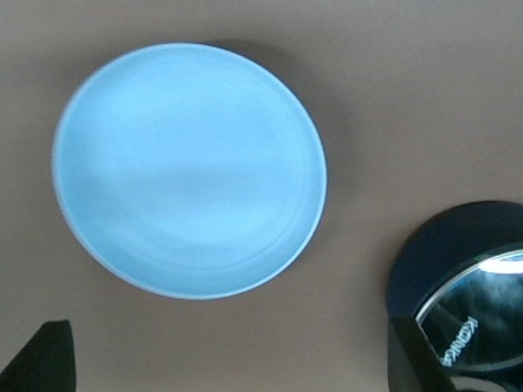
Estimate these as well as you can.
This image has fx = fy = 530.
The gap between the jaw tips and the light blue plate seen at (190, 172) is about 25.7 cm.
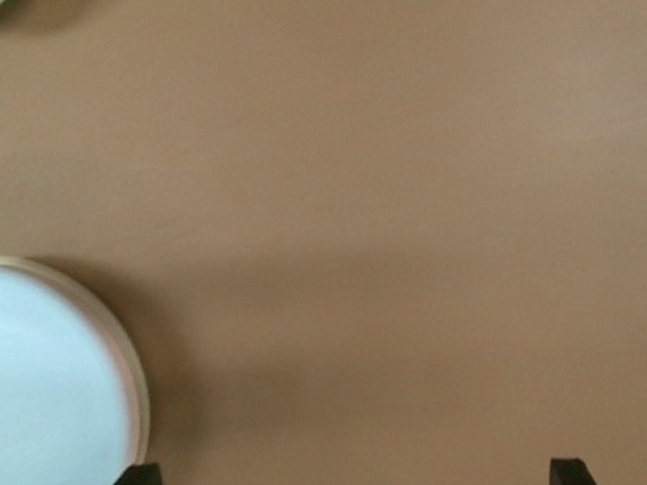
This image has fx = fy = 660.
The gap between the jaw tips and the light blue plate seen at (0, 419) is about 36.1 cm.
